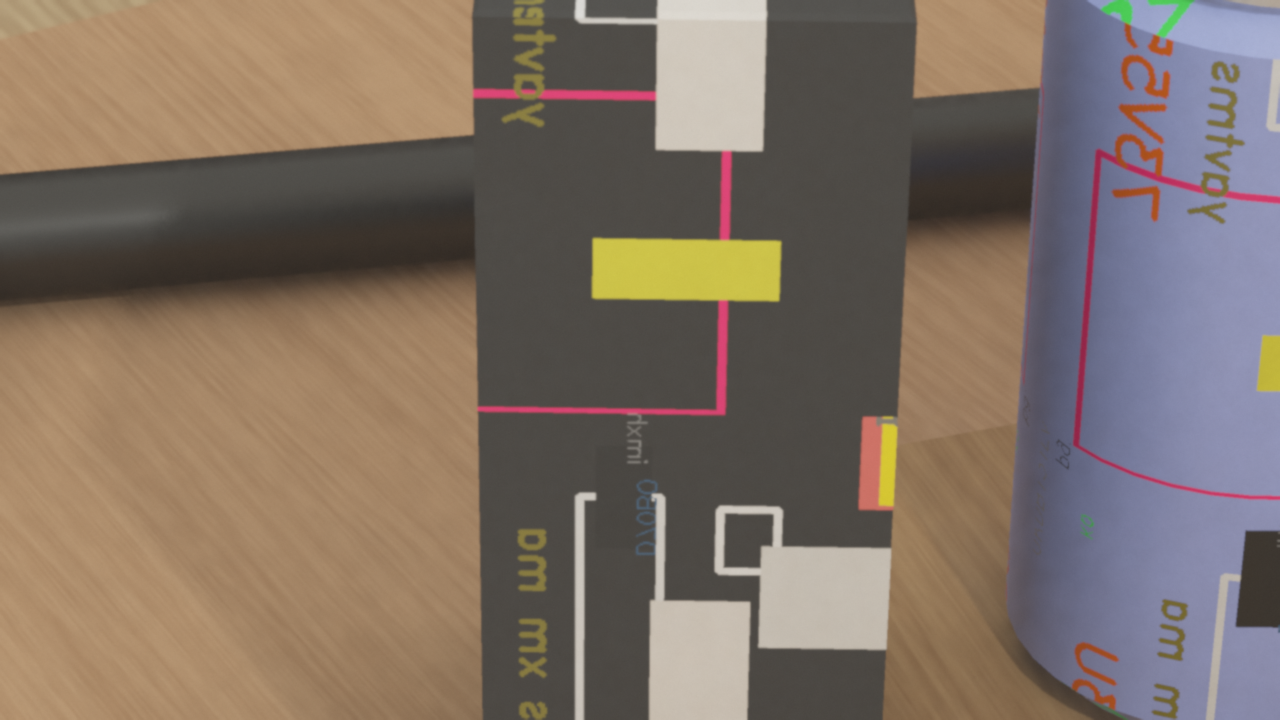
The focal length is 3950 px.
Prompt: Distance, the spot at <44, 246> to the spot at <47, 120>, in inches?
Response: 3.4 in

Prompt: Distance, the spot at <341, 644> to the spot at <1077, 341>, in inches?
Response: 5.5 in

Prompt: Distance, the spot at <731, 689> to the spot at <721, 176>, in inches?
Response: 3.4 in

